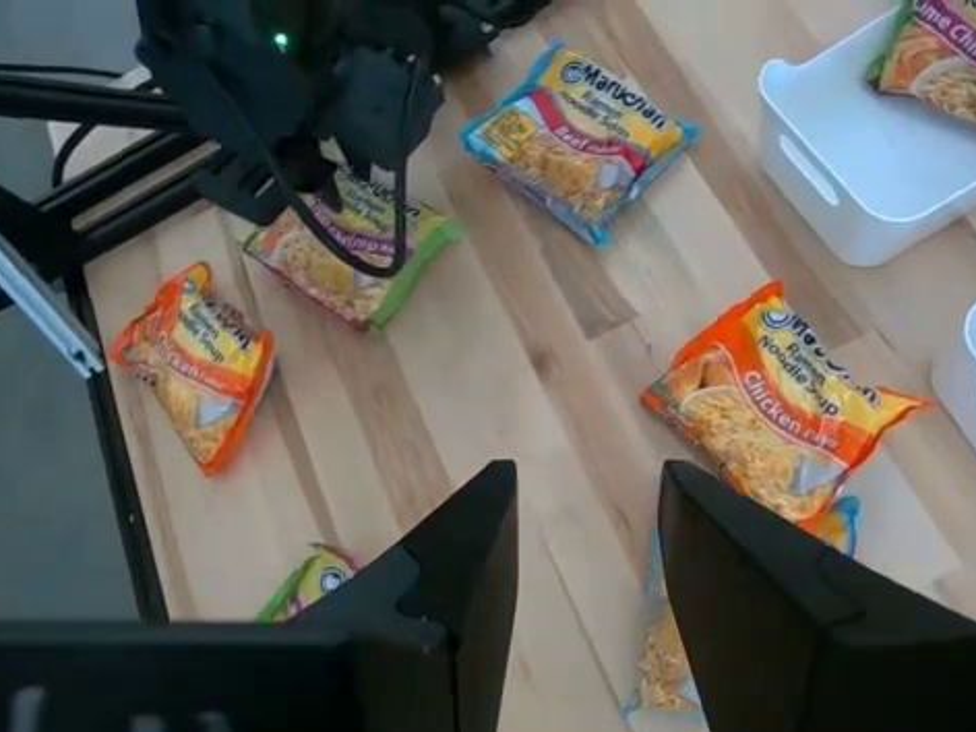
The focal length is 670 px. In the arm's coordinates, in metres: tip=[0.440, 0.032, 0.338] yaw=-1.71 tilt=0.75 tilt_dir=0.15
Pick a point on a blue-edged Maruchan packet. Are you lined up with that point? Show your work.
Blue-edged Maruchan packet: pixel (575, 137)
Going straight down, the gripper lands at: (683, 587)
Offset right in the image ≈ -0.051 m
Offset up in the image ≈ 0.315 m
Image right, in the arm's axes = (cos(yaw), sin(yaw)) = (cos(-1.71), sin(-1.71)) = (-0.139, -0.990)
Image up, in the arm's axes = (-sin(yaw), cos(yaw)) = (0.990, -0.139)
Move = offset right × image right + offset up × image up = -0.051 × (-0.139, -0.990) + 0.315 × (0.990, -0.139) = (0.319, 0.007) m
Target = tip + move = (0.440, 0.032) + (0.319, 0.007) = (0.759, 0.039) m
Length of the move = √(0.319² + 0.007²) = 0.319 m
Lined up (within 0.02 m)? 0.319 ≥ 0.02, so no
